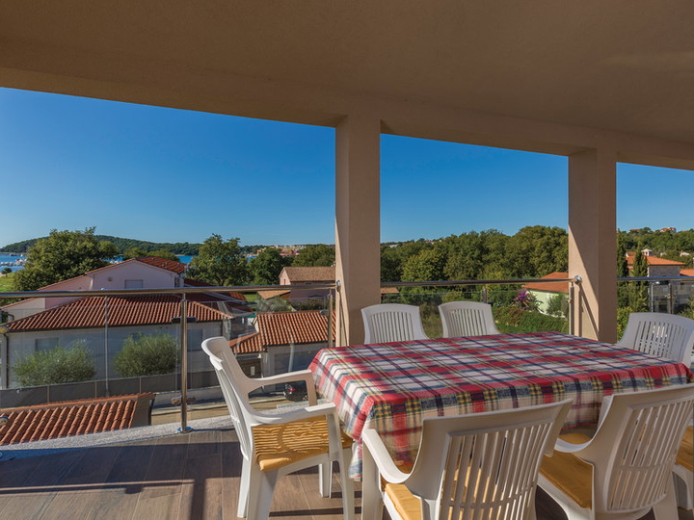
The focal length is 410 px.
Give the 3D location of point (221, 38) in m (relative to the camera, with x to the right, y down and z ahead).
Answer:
(-0.81, -1.44, 2.74)

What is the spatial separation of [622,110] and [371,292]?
295 centimetres

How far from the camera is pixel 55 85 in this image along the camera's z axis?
2.81 meters

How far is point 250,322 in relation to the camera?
3.04 m

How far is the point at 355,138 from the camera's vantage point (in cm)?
331

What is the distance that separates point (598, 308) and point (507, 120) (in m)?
2.11

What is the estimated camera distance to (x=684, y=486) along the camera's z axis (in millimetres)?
1864

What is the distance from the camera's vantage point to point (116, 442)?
280 cm

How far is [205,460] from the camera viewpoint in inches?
99.0

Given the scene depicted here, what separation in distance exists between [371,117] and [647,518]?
3041 millimetres

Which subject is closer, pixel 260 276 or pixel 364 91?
pixel 364 91

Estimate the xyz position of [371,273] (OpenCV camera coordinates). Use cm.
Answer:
(21, 11, 338)

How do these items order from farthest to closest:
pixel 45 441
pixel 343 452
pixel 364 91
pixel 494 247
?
pixel 494 247 → pixel 364 91 → pixel 45 441 → pixel 343 452

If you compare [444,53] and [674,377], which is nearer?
[674,377]

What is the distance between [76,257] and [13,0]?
12706 millimetres

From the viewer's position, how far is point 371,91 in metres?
3.31

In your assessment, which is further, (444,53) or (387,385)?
(444,53)

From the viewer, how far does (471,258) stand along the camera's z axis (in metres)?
17.0

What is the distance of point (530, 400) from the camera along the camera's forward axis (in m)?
1.56

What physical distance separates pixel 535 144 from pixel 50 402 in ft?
14.5

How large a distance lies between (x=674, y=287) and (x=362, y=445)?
4.74m

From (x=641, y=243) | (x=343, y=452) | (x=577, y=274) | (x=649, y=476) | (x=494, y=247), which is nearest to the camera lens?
(x=649, y=476)

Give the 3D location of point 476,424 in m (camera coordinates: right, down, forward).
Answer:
(0.32, 0.41, 1.01)
